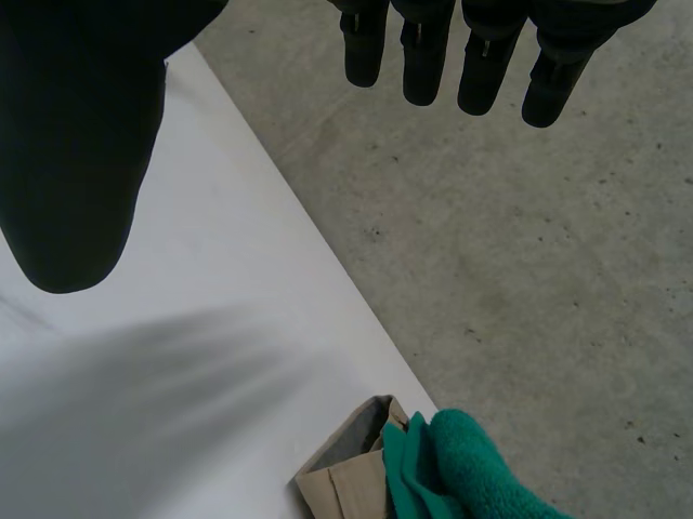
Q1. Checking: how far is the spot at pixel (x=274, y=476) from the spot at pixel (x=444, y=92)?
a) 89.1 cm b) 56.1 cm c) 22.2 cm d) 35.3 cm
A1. b)

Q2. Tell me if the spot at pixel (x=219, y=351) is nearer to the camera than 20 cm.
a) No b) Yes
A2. a)

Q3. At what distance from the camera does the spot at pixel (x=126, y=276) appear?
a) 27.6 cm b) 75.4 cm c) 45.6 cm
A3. a)

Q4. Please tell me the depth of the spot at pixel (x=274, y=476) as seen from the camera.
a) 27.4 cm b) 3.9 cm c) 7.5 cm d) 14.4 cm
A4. a)

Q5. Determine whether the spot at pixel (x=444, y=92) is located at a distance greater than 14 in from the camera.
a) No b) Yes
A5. b)

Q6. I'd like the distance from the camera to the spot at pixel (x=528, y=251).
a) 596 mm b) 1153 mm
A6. a)

